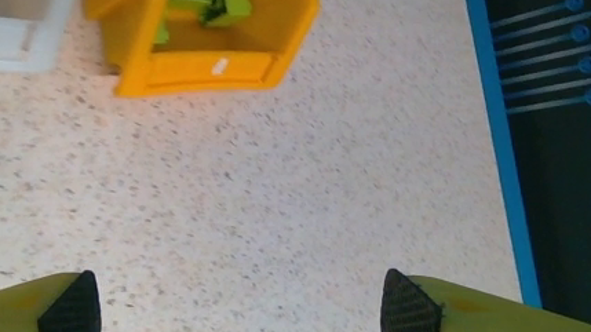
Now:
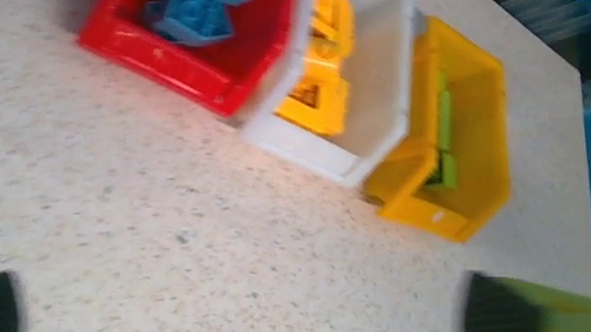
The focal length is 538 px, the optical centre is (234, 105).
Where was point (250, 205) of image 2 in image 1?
out of view
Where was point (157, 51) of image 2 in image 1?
out of view
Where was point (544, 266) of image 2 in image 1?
[410, 69]
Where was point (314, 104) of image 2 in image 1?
out of view
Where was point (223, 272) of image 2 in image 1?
out of view
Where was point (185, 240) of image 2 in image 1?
out of view
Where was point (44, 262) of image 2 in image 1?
out of view
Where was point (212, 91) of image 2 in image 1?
out of view
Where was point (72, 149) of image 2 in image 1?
out of view
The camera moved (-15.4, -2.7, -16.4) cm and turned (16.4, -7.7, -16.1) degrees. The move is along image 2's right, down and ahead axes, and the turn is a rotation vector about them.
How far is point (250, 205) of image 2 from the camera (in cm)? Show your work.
Same point in image 1: out of view, so can't triangulate
Depth ≈ 40.9 cm
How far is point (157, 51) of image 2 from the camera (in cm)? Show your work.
Same point in image 1: out of view, so can't triangulate
Depth ≈ 34.2 cm
